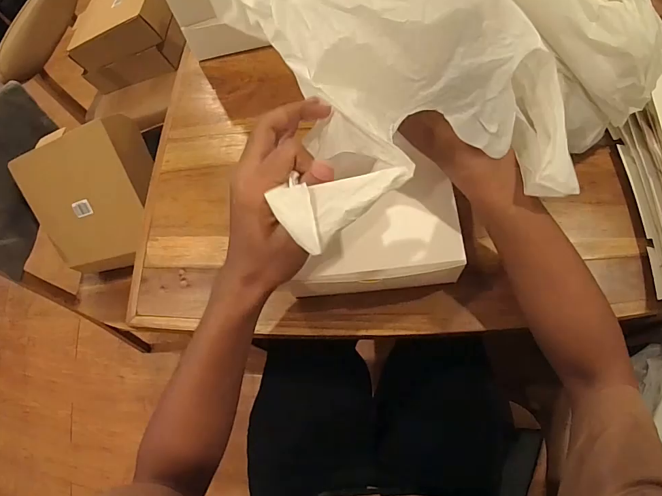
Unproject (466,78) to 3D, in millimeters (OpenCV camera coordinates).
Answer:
(104, -124, 283)

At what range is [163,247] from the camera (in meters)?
0.47

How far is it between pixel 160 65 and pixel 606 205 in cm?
97.9

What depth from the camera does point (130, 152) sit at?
2.163 ft

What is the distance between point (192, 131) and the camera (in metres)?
0.53

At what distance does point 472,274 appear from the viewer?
404 millimetres

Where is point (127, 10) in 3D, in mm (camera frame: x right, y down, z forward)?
(-475, -559, 791)

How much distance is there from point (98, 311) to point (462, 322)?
80.3 cm

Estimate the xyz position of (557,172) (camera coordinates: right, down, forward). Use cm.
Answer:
(17.1, -5.3, 27.8)

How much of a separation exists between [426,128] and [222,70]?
0.38 meters

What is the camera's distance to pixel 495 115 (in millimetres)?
295

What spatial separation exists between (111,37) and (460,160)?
915mm

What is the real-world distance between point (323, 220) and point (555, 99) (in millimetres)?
203

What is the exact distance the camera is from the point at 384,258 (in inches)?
13.85

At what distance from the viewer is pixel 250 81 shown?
54.5 cm

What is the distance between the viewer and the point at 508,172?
0.31 meters

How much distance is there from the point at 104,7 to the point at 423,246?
1038 mm

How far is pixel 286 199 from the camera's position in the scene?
0.25 m
